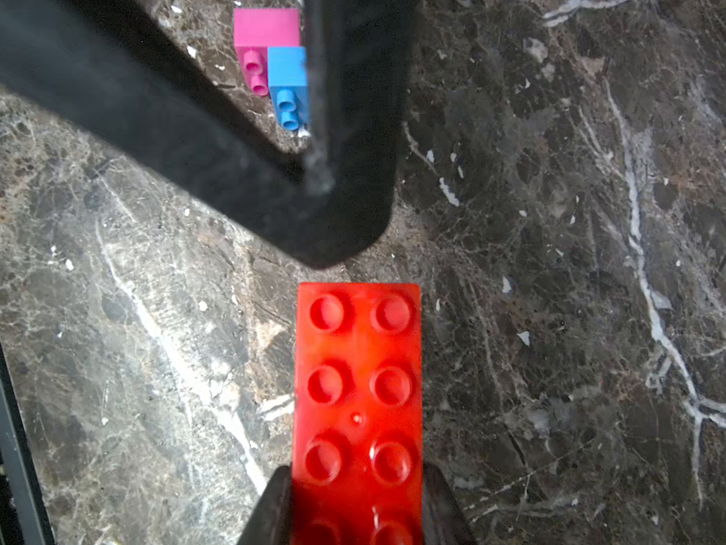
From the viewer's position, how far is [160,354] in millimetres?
173

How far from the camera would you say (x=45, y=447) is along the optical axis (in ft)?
0.531

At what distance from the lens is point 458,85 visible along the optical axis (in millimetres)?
212

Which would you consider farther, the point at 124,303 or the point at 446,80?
the point at 446,80

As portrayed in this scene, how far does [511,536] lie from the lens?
0.179m

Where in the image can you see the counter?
(558, 233)

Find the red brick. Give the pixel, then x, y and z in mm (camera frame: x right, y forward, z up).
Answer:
[358, 420], at (-1, 76, -30)

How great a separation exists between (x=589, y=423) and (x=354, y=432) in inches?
6.87

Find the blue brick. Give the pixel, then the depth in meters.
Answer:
[288, 77], 0.168 meters

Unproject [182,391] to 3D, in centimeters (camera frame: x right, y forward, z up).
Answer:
(-9.1, 17.2, -5.6)

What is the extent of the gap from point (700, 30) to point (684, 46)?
16mm

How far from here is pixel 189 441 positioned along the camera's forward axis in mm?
169

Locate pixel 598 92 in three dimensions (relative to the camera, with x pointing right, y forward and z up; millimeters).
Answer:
(142, 221, 102)

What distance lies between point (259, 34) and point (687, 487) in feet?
1.022

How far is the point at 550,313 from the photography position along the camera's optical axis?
19.7 centimetres

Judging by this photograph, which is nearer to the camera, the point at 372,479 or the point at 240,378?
the point at 372,479

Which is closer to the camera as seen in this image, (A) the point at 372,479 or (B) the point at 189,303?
(A) the point at 372,479

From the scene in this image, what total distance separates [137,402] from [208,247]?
80mm

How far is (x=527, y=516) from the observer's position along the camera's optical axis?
0.181m

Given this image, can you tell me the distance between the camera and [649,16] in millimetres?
232
